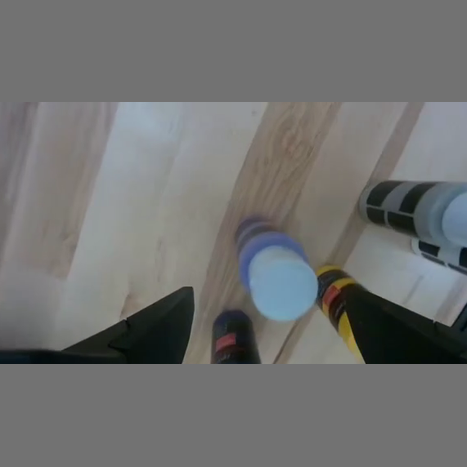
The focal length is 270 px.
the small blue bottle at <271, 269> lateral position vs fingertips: 0.3cm to the left.
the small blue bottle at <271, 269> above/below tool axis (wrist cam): 1.5cm up.
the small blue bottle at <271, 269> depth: 10.0cm.
